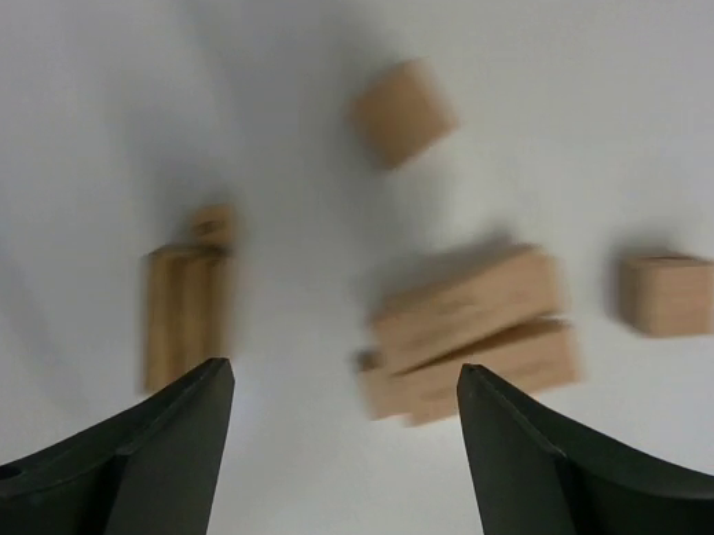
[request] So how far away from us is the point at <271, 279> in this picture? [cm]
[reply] 24.4
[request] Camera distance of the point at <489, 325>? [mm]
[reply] 221
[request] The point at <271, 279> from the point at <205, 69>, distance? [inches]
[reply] 3.6
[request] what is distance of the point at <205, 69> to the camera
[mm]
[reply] 226
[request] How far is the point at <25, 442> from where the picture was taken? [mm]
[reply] 255
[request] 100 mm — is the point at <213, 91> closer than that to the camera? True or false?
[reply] False
